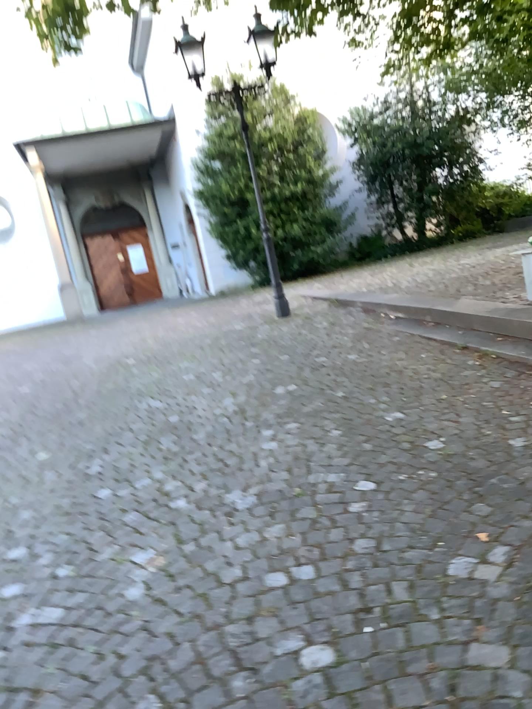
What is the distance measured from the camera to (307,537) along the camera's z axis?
2.39m

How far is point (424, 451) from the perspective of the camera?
9.80ft

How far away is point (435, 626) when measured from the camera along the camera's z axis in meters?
1.77

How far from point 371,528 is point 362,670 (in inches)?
28.8

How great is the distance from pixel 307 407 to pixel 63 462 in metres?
1.62

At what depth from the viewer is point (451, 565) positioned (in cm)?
204

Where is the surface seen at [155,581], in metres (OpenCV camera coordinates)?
(-0.42, 0.91, 2.29)

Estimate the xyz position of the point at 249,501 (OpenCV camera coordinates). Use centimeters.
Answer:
(-7, 73, 280)

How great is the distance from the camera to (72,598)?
2.30m

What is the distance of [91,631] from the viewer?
6.83 feet

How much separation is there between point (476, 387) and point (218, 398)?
6.06 ft

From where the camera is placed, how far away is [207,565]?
2334 millimetres

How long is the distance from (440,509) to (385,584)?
522 millimetres

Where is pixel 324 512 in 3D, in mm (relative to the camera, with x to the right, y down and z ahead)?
(257, 716, 2562)

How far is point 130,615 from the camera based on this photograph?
212 centimetres

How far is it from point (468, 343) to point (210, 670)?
353 cm

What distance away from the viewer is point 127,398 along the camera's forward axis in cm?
498

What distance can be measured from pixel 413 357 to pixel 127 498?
2.56m
